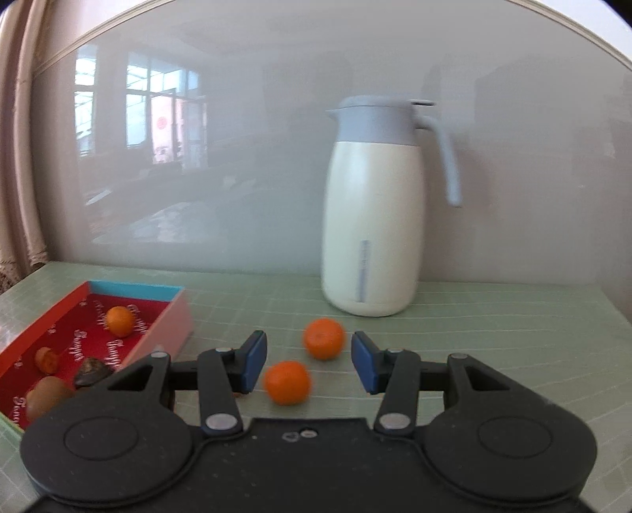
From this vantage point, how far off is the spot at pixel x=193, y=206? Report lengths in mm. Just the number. 479
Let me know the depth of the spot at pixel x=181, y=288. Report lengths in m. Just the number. 0.314
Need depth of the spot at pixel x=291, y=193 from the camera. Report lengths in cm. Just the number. 44.9
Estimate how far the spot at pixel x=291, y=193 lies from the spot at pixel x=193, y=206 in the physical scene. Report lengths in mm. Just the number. 176
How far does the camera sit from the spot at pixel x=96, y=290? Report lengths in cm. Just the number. 32.6
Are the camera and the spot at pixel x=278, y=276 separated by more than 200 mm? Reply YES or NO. YES
